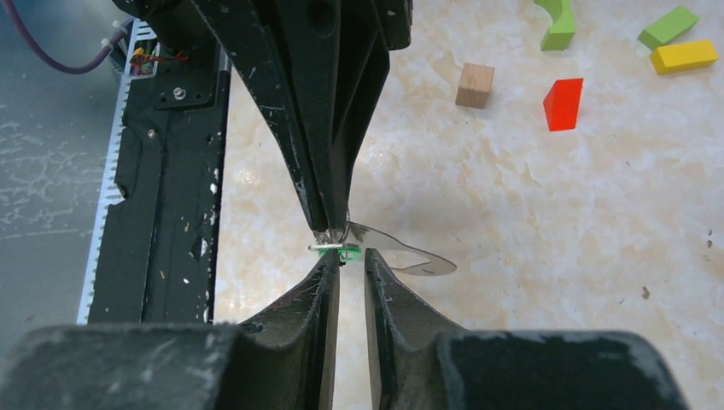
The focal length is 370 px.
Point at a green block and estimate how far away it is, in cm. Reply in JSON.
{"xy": [668, 26], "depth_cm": 37.2}
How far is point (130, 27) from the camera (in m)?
0.46
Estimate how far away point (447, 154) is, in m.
0.37
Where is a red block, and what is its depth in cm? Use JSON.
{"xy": [563, 102], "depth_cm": 35.0}
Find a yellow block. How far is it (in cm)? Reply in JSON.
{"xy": [683, 55], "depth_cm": 36.1}
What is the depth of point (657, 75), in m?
0.37
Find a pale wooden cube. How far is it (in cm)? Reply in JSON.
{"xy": [475, 84], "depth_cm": 35.4}
